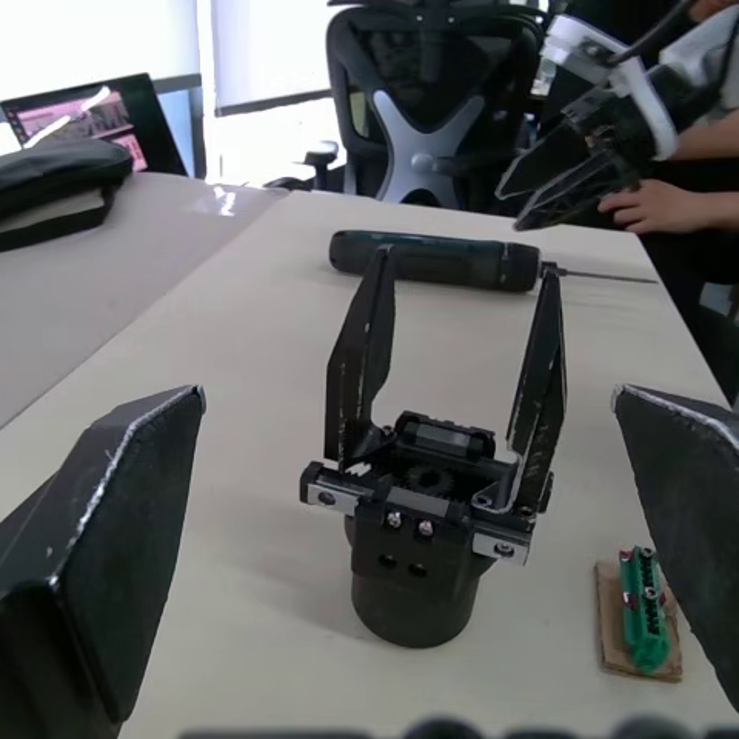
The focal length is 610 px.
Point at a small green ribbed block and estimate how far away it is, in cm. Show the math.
Location: (645, 627)
Opposite edges: (635, 547), (651, 672)
Span in the image = sqrt((651 - 635)^2 + (672 - 547)^2) = 126 px
Real span: about 4.8 cm
Distance from the camera = focal length * real span / span in the image = 610 * 4.8 / 126 = 23.2 cm
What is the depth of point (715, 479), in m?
0.07
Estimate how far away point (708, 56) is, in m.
0.38
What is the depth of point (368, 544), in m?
0.19
